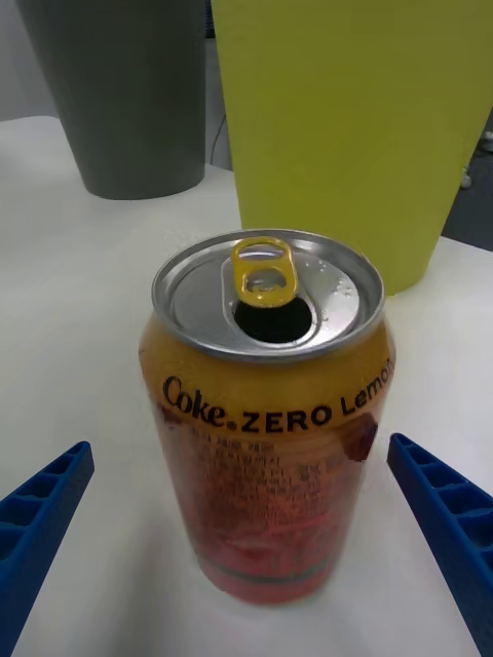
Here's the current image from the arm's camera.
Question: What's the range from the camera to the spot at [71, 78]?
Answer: 16.4 inches

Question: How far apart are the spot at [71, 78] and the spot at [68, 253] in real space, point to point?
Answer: 7.4 inches

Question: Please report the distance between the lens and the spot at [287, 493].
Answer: 3.9 inches

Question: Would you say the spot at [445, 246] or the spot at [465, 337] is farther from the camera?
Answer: The spot at [445, 246]

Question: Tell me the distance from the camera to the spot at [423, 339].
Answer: 11.0 inches

